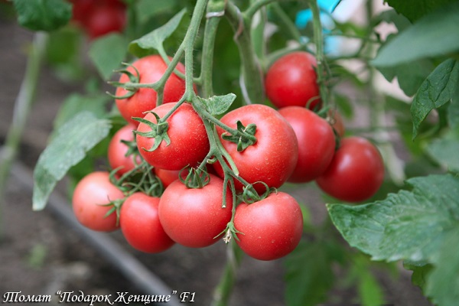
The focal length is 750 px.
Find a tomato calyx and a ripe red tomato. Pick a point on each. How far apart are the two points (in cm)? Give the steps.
Tomato calyx: pixel (154, 131), depth: about 58.5 cm
Ripe red tomato: pixel (265, 148), depth: about 59.8 cm
Gap across the image: about 8.9 cm
Depth gap = 59.8 - 58.5 = 1.3 cm
Distance = sqrt(gap across the image^2 + depth gap^2) = sqrt(8.9^2 + 1.3^2) = 9.0 cm
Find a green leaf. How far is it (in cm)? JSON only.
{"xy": [66, 153], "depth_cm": 74.0}
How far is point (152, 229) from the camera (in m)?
0.667
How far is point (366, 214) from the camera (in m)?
0.577
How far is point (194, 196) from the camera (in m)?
0.602
